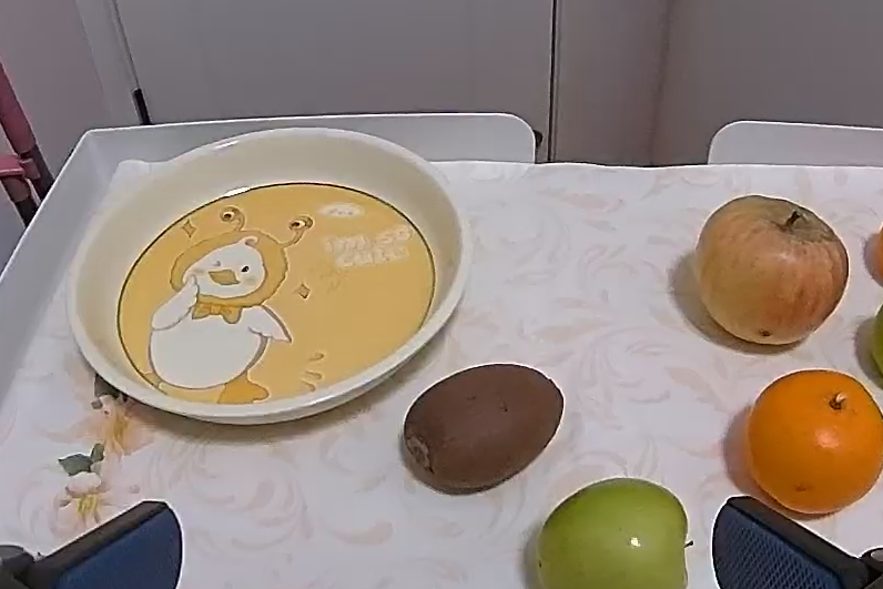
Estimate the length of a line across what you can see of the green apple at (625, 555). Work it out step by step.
True size ≈ 5.2 cm
Edge pixels: (537, 555), (683, 555)
Size in the image = 683 - 537 = 146 px
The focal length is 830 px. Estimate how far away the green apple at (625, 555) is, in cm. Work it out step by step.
Distance = focal length · true size / size in the image = 830 · 5.2 / 146 = 29.6 cm
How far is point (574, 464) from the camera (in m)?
0.350
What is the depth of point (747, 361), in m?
0.384
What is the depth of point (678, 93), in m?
1.289
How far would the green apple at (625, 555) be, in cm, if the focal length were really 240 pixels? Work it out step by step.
Distance = focal length · true size / size in the image = 240 · 5.2 / 146 = 8.5 cm
